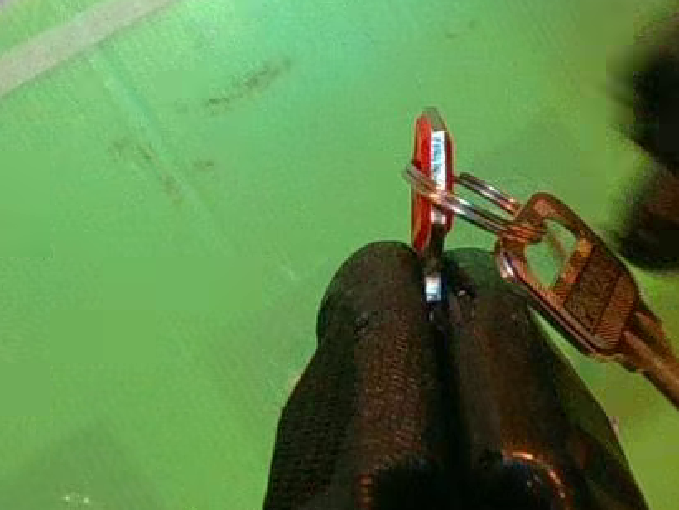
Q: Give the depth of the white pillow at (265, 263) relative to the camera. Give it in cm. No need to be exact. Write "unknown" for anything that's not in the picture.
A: unknown
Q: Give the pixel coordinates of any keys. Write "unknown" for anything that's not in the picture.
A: (567, 315)
